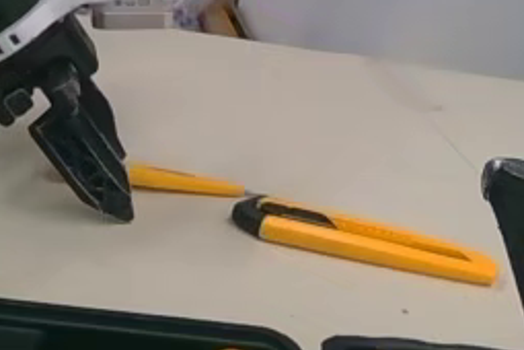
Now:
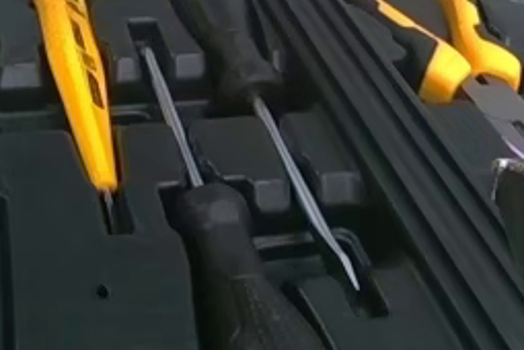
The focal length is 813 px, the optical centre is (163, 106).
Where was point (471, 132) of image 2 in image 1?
out of view
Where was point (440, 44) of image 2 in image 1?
out of view
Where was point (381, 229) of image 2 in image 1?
out of view
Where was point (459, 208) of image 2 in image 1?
out of view
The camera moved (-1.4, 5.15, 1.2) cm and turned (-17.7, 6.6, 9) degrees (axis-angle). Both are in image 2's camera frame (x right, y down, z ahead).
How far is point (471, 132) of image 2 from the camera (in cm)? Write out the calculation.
Same point in image 1: out of view, so can't triangulate
Estimated depth ≈ 23.4 cm
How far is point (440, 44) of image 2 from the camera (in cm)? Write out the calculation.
Same point in image 1: out of view, so can't triangulate
Estimated depth ≈ 26.2 cm
